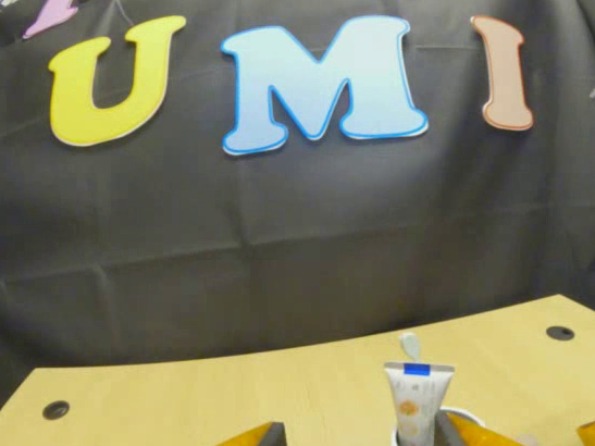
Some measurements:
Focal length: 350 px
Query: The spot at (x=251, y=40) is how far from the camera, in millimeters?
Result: Around 594 mm
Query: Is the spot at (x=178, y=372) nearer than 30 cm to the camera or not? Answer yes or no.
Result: No
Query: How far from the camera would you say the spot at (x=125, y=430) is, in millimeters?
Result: Around 388 mm
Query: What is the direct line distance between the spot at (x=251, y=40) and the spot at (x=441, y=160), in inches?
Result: Around 18.0 in
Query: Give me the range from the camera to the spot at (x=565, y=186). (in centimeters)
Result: Around 63.3 cm
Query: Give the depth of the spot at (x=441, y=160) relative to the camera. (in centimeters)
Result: Around 62.6 cm
